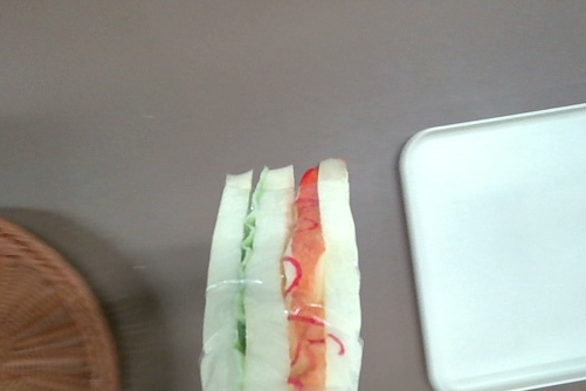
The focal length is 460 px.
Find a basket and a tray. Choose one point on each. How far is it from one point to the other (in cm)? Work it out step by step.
Basket: at (8, 364), depth ≈ 42.3 cm
Tray: at (558, 246), depth ≈ 43.9 cm
Offset in the image plane ≈ 53.6 cm
Depth offset = 43.9 - 42.3 = 1.6 cm
Distance = √(offset in the image plane² + depth offset²) = √(53.6² + 1.6²) = 53.6 cm
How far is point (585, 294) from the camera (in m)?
0.445
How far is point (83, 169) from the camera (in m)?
0.423
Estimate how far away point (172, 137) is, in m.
0.422
